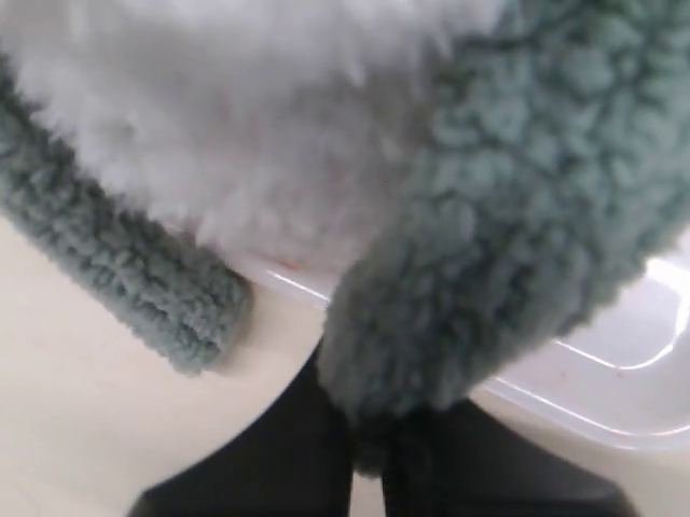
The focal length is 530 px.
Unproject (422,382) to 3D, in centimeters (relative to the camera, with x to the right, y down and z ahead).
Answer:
(1.1, 2.1, 7.6)

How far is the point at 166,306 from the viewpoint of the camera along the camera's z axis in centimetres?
14.2

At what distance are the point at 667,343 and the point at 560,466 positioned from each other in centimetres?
10.9

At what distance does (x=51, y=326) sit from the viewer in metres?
0.189

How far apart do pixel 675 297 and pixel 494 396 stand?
5.7 cm

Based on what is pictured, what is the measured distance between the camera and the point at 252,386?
17.2 cm

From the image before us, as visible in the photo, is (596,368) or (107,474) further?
(107,474)

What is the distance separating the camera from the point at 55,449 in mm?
184

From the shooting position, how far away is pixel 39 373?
188 millimetres

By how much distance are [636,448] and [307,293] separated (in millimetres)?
103

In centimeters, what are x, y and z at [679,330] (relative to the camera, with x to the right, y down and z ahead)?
(9.3, 2.6, 14.9)

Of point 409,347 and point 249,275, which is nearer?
point 409,347

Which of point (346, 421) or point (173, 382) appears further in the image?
point (173, 382)

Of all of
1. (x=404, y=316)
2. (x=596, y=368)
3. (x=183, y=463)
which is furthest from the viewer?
(x=183, y=463)

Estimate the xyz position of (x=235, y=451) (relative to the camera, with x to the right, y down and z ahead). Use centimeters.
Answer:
(-1.4, 2.7, 6.7)

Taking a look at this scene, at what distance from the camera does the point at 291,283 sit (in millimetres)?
168

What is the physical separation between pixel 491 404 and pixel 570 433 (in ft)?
0.075

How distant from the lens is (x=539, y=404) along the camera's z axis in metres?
0.155

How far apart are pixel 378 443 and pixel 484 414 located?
0.67 inches

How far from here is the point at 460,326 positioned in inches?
2.84

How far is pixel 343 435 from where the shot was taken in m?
0.072

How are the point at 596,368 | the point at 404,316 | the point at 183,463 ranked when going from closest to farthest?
the point at 404,316, the point at 596,368, the point at 183,463
